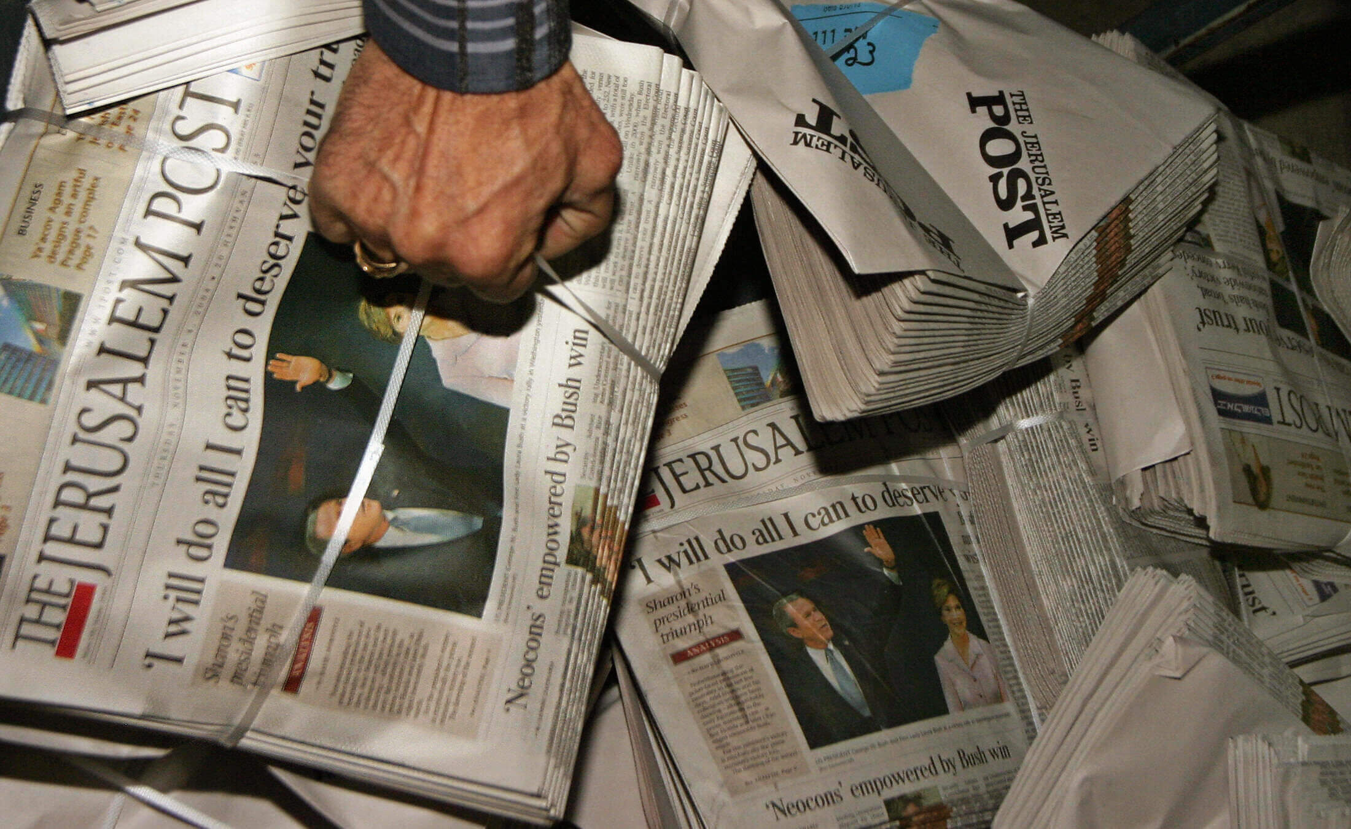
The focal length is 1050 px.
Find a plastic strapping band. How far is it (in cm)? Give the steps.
Pixel: (343, 514)
Endpoints: (230, 745), (428, 284)
Apparent size = √((428 - 230)² + (745 - 284)²) = 502 px
Real size ≈ 24.0 cm
Depth = focal length × real size / apparent size = 1050 × 24.0 / 502 = 50.2 cm
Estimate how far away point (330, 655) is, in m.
0.493
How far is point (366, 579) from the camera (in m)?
0.505
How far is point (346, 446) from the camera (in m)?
0.511
